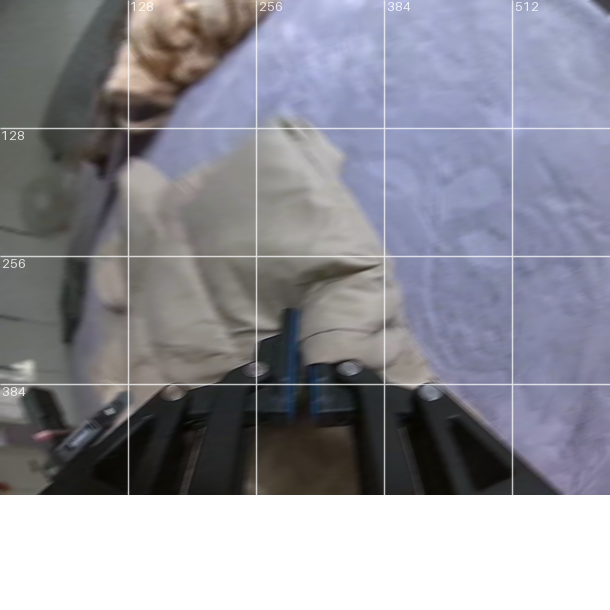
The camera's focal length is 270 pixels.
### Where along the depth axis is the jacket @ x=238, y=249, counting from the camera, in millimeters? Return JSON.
{"value_mm": 155}

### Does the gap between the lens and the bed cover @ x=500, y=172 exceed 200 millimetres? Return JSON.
{"value": false}

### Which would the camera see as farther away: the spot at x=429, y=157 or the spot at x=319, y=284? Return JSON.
{"value": "spot at x=429, y=157"}

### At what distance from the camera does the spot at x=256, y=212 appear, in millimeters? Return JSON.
{"value_mm": 157}

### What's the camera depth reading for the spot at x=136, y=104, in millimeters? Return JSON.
{"value_mm": 398}

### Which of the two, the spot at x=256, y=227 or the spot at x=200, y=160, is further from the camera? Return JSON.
{"value": "spot at x=200, y=160"}

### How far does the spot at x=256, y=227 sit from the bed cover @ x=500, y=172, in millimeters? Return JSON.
{"value_mm": 156}

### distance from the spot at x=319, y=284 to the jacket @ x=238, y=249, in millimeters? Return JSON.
{"value_mm": 56}

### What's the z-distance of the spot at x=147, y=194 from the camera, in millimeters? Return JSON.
{"value_mm": 242}

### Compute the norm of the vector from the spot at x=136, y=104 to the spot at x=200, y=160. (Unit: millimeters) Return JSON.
{"value_mm": 268}

